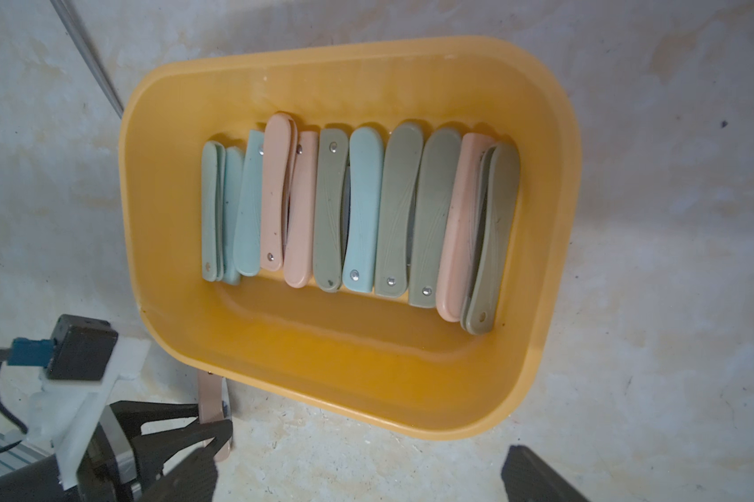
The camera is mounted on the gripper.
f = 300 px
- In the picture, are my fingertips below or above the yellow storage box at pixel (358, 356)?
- In the picture, the fingertips are below the yellow storage box at pixel (358, 356).
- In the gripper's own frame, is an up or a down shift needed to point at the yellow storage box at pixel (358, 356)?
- It's down.
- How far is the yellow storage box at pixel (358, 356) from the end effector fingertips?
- I estimate 11.2 cm.
